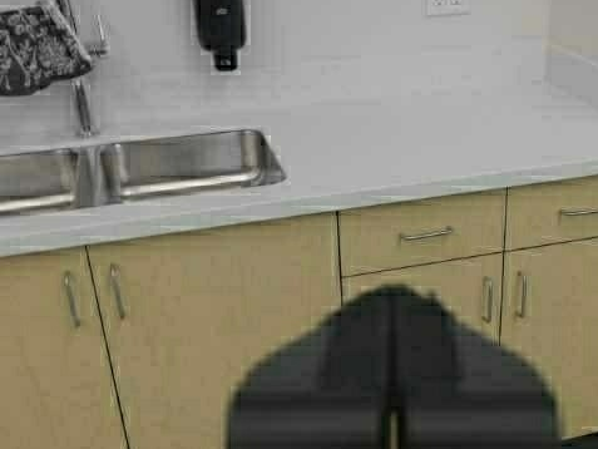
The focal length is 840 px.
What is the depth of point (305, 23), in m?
1.831
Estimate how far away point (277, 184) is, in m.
1.471
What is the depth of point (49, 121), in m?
1.761
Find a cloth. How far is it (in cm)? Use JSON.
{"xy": [38, 47], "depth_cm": 160.3}
